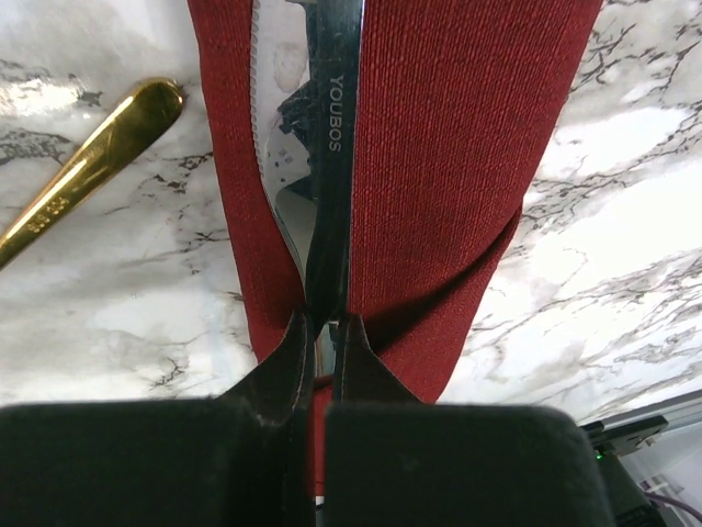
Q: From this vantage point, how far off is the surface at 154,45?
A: The distance from the camera to the surface at 154,45 comes out to 94 mm.
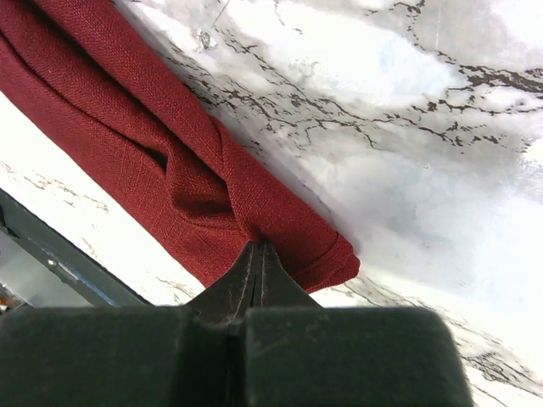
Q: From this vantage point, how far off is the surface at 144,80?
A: The distance from the camera to the surface at 144,80 comes out to 130 mm.
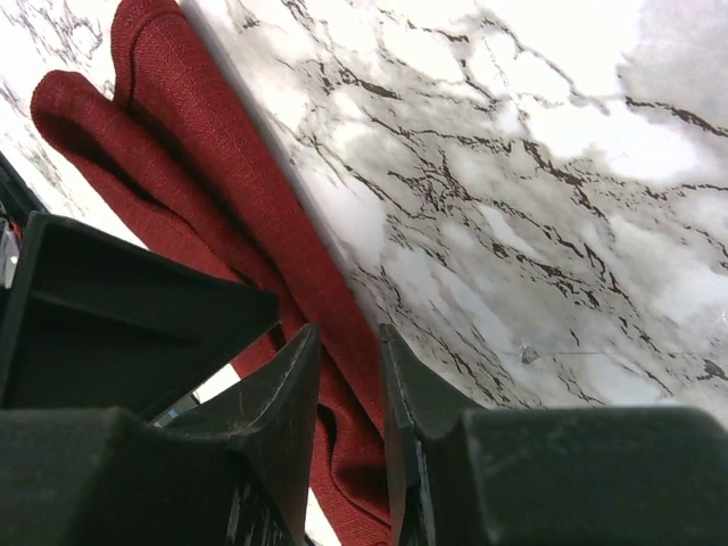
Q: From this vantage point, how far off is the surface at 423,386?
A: The distance from the camera to the surface at 423,386 comes out to 92 mm.
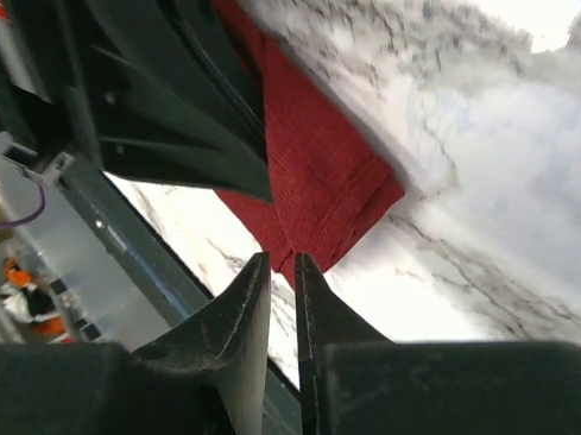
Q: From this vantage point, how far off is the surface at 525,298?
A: The distance from the camera to the surface at 525,298 comes out to 154 mm.
